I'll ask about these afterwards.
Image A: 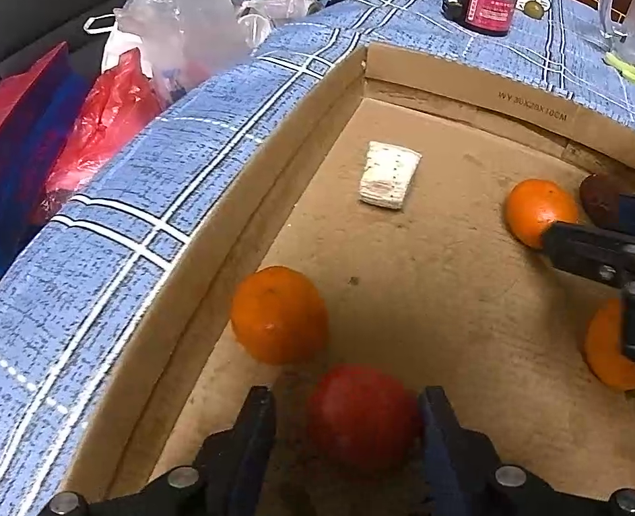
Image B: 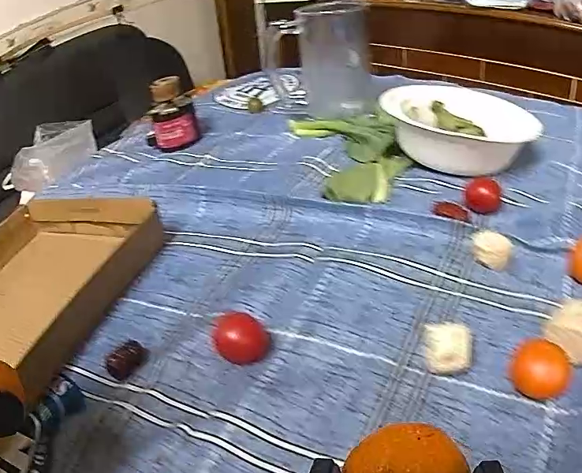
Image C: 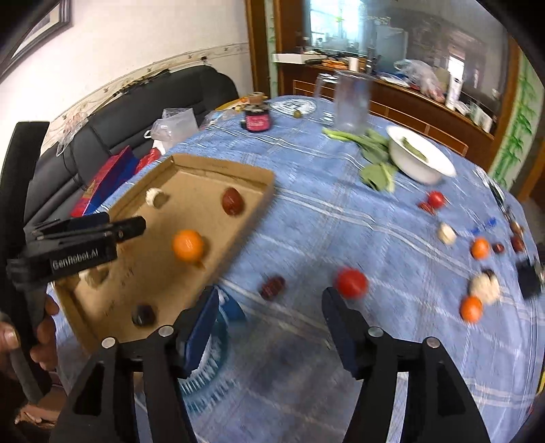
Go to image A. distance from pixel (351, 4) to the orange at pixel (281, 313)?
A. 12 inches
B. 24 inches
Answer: A
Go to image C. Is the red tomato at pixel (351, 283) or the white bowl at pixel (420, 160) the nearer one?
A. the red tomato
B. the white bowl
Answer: A
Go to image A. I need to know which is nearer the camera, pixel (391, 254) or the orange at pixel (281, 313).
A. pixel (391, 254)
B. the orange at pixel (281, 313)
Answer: B
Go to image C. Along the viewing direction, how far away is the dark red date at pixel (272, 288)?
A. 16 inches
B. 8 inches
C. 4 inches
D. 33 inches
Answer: B
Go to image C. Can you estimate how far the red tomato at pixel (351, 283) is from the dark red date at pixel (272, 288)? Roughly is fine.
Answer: 3 inches
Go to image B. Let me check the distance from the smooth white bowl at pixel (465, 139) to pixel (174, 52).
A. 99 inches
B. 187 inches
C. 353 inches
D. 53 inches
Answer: D
